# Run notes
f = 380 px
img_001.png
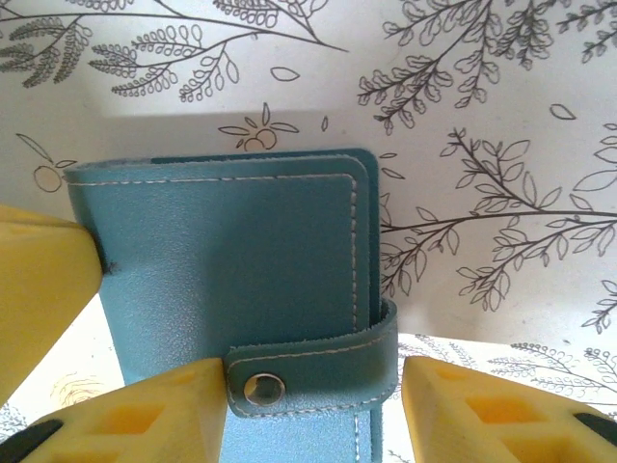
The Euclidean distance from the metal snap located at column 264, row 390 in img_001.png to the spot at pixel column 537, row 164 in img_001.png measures 3.2 inches.
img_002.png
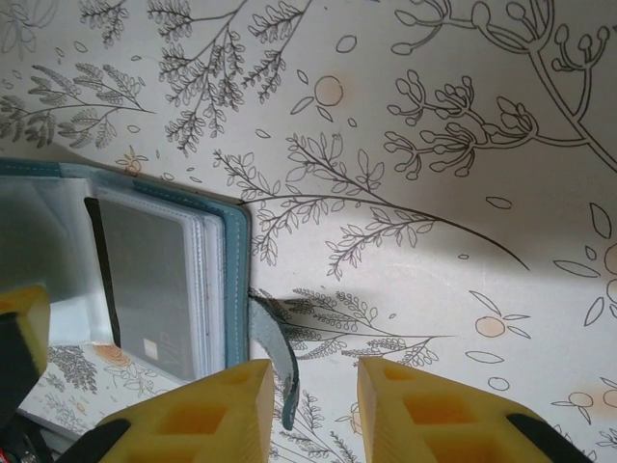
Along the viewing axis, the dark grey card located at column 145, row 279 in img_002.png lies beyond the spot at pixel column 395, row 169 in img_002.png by 2.1 inches.
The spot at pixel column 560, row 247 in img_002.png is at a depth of 4.0 inches.
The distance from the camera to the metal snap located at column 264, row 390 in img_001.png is 3.4 inches.
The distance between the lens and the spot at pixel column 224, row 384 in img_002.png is 3.0 inches.
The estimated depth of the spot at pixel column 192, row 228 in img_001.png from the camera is 3.3 inches.
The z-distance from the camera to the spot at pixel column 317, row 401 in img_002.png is 6.6 inches.
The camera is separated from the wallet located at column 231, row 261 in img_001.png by 3.4 inches.
